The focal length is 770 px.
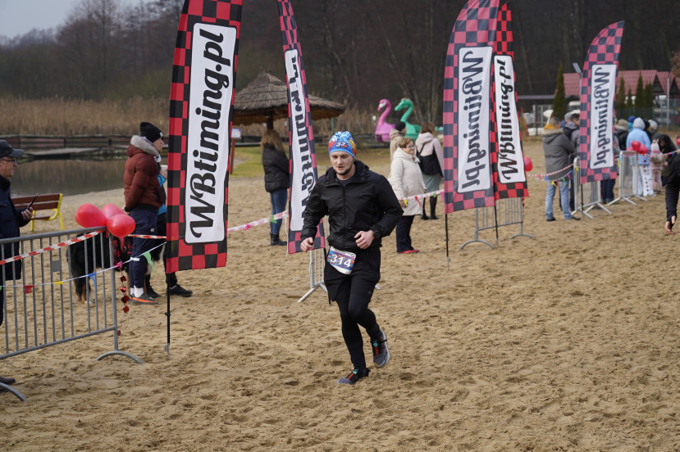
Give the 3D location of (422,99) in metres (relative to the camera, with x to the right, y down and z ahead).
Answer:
(5.54, -8.55, 51.79)

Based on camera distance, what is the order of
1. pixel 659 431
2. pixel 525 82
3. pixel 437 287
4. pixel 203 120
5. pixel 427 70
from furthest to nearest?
pixel 525 82 > pixel 427 70 > pixel 437 287 > pixel 203 120 > pixel 659 431

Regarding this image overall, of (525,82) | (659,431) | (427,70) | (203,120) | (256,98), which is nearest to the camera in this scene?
(659,431)

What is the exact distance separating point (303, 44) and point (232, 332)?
50876 millimetres

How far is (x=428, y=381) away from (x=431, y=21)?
47.3 m

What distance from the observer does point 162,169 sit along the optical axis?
9.79 metres

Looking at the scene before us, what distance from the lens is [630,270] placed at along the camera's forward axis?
985 centimetres

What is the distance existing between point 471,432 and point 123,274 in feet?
12.6

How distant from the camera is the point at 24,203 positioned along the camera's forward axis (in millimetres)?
13198

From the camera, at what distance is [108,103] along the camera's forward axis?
46.4m

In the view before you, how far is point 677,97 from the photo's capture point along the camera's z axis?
60394mm

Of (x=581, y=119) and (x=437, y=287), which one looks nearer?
(x=437, y=287)

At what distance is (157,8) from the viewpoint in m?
69.8

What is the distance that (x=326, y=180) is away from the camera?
6042 millimetres

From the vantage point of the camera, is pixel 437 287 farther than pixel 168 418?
Yes

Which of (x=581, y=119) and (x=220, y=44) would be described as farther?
(x=581, y=119)

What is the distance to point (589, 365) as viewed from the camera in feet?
20.6

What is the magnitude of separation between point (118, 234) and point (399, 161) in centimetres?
583

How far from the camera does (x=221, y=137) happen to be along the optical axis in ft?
21.7

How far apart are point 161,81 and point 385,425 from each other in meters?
51.0

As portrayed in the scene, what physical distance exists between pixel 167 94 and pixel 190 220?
4603cm

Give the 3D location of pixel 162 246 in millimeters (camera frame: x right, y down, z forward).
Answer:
(-2211, 250, 9557)

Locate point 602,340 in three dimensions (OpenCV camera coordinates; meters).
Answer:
(2.41, 1.05, 7.00)
